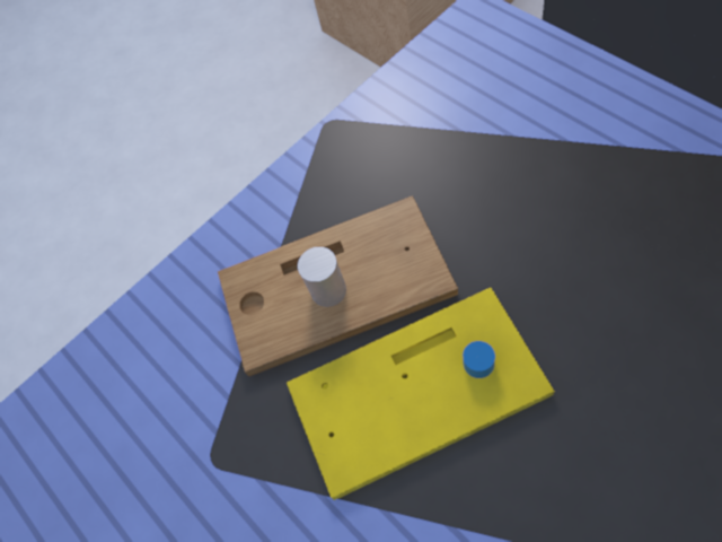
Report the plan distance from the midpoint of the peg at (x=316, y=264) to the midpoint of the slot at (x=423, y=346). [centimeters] 9.1
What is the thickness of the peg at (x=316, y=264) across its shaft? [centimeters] 2.9
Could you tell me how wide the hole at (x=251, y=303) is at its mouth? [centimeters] 2.1
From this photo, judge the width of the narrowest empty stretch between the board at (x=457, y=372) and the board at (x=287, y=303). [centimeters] 1.0
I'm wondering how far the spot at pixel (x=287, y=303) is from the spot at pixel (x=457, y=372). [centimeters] 14.8
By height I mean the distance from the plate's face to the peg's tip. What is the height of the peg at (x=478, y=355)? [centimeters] 1.6
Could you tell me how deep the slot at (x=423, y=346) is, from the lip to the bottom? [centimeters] 0.5
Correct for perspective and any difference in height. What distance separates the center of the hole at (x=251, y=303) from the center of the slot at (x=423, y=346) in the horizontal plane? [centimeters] 14.6
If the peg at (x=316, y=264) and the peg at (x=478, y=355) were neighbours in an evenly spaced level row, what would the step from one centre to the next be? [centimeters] 13.3
